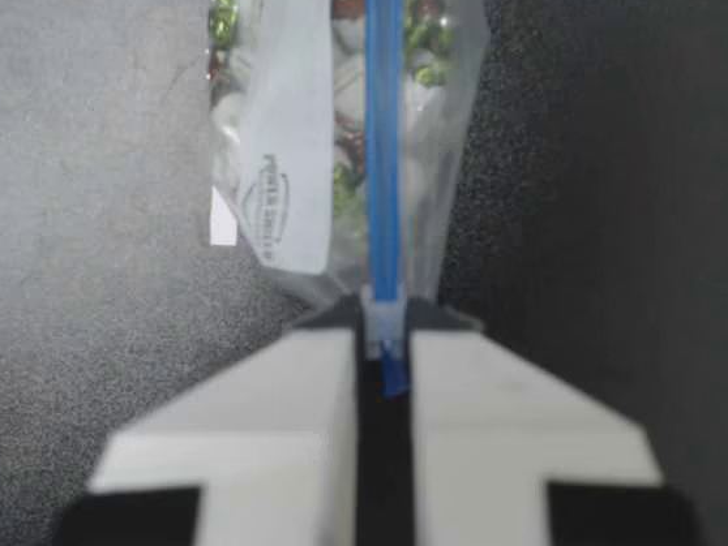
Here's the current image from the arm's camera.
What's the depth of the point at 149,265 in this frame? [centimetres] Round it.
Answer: About 22cm
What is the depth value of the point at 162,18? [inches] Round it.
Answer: About 8in
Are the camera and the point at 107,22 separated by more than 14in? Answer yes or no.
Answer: No
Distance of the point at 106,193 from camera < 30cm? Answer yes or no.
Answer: Yes
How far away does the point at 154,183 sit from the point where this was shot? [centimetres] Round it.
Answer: About 22cm
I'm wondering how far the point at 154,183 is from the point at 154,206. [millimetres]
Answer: About 6mm
